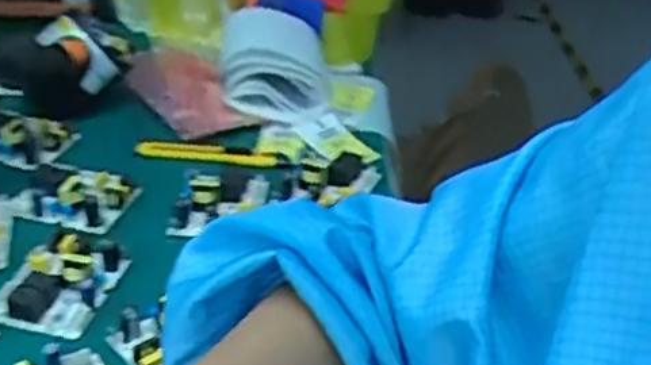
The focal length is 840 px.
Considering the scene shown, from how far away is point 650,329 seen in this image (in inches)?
11.59

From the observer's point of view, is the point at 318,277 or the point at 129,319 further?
the point at 129,319

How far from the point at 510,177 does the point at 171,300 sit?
0.179 metres

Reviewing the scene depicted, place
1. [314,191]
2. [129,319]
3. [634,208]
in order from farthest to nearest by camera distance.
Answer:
[314,191] → [129,319] → [634,208]

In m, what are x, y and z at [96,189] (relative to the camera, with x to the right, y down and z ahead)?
(-0.176, 0.006, 0.641)

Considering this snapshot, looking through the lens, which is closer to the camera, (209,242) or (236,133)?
(209,242)

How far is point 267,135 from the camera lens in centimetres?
74.9

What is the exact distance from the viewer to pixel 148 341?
0.491 meters

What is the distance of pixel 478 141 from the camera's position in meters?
1.533

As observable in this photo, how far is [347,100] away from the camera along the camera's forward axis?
2.635ft

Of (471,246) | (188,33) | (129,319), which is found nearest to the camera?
(471,246)

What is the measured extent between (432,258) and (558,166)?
0.232ft

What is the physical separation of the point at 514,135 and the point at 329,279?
1284mm

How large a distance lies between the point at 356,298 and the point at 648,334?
0.451 ft

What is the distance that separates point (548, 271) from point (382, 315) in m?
0.080

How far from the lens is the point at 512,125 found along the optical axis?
1.634m

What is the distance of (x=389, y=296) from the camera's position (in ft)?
1.308

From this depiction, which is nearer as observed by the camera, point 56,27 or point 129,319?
point 129,319

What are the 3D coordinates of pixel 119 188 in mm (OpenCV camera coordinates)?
(-158, 5, 639)

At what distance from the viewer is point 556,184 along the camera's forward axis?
36.3 cm

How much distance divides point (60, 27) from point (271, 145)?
230 mm

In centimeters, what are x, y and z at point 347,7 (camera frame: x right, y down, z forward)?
(2.1, -17.3, 83.8)

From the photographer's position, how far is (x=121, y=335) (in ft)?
1.663
